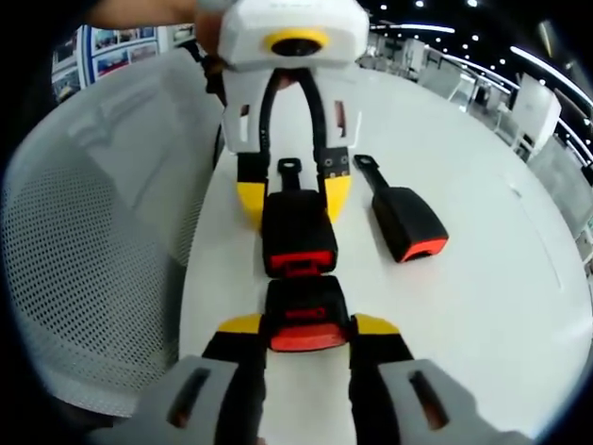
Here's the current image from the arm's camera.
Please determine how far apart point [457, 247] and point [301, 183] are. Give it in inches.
That's roughly 7.4 in.
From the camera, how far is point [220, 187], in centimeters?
Maybe 21.3 cm.
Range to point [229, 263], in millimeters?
The camera is 154 mm from point [229, 263].
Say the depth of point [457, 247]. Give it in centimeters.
About 16.1 cm from the camera.
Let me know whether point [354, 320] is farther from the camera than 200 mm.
No.
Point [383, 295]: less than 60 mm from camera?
No.
